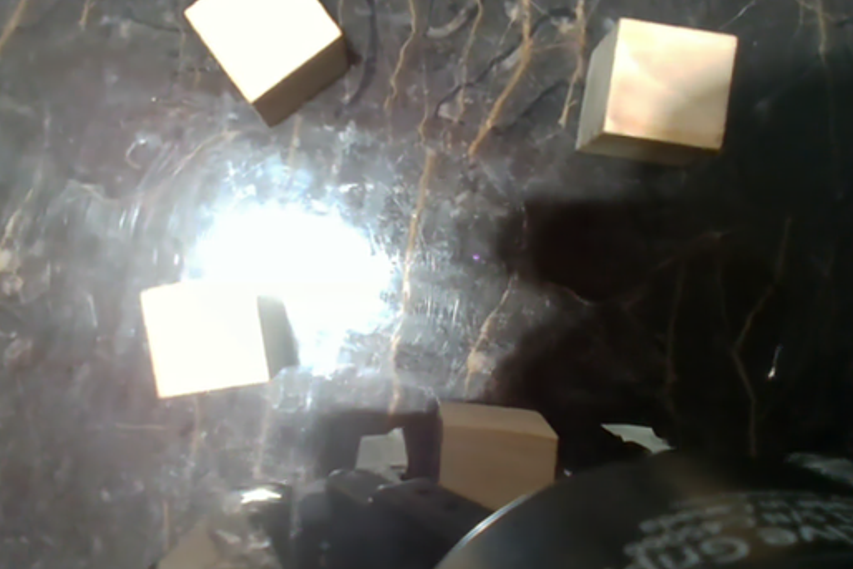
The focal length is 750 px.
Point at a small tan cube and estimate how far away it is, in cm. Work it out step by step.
Position in the image: (661, 65)
Edge pixels: (587, 82), (727, 104)
Size in the image = sqrt((727 - 587)^2 + (104 - 82)^2) = 142 px
Actual size ≈ 3.7 cm
Depth = focal length * actual size / size in the image = 750 * 3.7 / 142 = 19.5 cm
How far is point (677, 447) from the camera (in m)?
0.224
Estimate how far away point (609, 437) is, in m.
0.225
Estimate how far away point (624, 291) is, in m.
0.224
